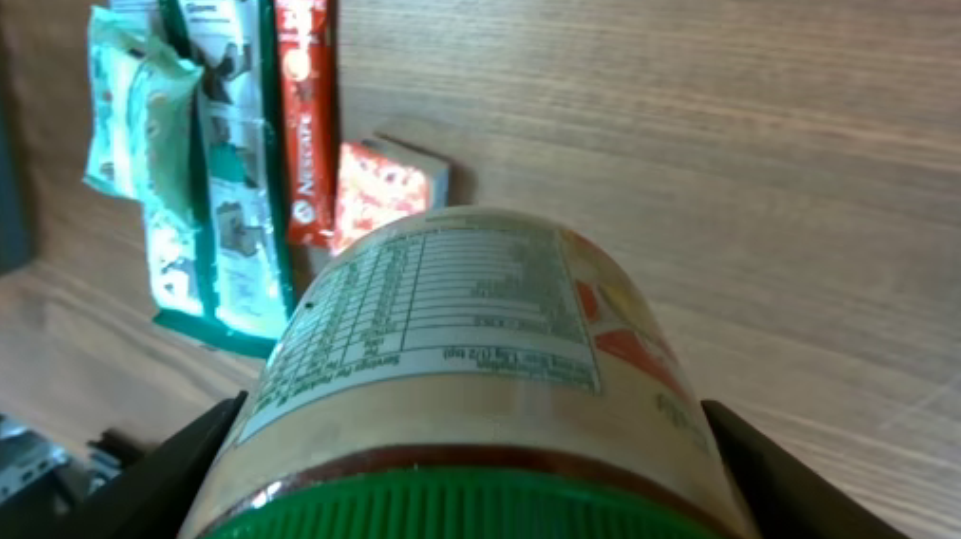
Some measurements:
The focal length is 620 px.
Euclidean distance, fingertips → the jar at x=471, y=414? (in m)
0.035
